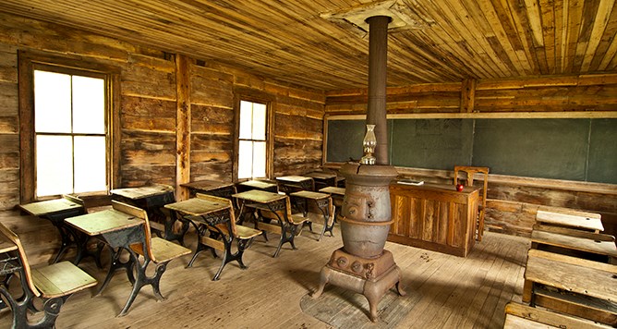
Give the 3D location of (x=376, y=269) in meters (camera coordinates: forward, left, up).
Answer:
(2.81, -0.57, -0.88)

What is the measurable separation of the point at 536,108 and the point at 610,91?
0.92 metres

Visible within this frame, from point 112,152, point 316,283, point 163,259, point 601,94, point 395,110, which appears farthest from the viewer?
point 395,110

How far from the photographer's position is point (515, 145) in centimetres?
545

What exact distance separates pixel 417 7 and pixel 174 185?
12.4ft

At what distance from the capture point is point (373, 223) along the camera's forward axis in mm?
2803

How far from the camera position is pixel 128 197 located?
3730 mm

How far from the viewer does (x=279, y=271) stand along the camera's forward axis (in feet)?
12.1

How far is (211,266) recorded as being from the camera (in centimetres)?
371

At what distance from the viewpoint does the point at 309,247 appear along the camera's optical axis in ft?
14.9

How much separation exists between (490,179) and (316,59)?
357 cm

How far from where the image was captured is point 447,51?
4.14 meters

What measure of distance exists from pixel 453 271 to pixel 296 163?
3781 millimetres

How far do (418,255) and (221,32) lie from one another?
143 inches

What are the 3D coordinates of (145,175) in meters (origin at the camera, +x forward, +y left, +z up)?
(4.39, 2.15, -0.14)

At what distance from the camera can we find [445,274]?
3766 mm

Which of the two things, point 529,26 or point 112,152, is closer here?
point 529,26

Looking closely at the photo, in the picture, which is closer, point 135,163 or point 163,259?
point 163,259

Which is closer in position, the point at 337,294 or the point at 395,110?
the point at 337,294

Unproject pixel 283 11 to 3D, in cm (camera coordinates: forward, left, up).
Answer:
(304, 23, 139)

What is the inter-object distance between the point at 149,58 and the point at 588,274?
500cm

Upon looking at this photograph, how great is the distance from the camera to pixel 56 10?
10.4 ft

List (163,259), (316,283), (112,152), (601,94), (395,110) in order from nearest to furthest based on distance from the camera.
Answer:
(163,259)
(316,283)
(112,152)
(601,94)
(395,110)
